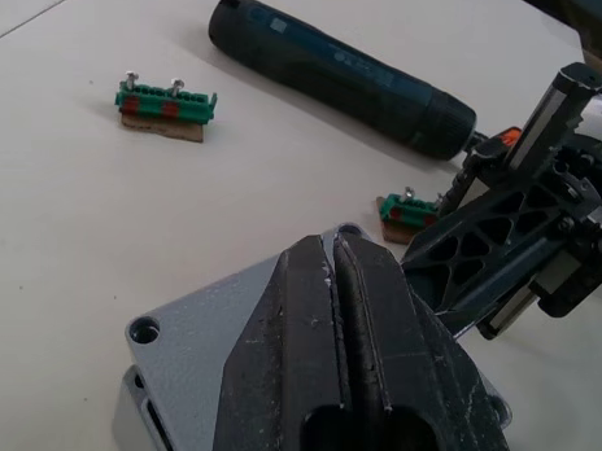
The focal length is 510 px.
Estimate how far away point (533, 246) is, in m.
0.156
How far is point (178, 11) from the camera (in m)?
0.330
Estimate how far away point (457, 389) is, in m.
0.062
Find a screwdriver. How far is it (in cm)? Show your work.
Pixel: (270, 42)
Edge pixels: (333, 106), (360, 52)
Span in pixels = √((360 - 333)² + (106 - 52)²) = 60 px
Physical span ≈ 3.5 cm
Distance = focal length × physical span / span in pixels = 510 × 3.5 / 60 = 29.8 cm
